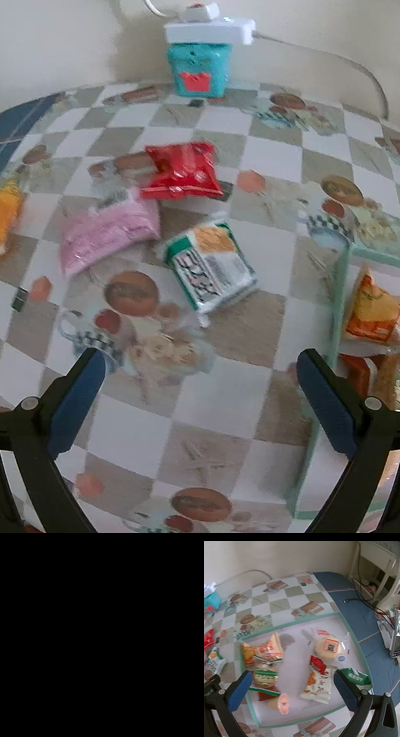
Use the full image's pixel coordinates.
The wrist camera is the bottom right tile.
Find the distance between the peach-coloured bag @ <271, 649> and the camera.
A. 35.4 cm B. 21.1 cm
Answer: B.
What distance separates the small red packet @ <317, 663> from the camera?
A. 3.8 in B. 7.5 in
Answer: B.
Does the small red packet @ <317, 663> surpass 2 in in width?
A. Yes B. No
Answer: B.
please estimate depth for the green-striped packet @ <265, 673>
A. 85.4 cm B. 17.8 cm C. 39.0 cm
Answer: B.
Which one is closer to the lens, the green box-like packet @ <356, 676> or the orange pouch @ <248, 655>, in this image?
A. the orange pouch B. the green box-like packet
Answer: B.
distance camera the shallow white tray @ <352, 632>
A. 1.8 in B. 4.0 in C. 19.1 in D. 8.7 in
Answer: D.
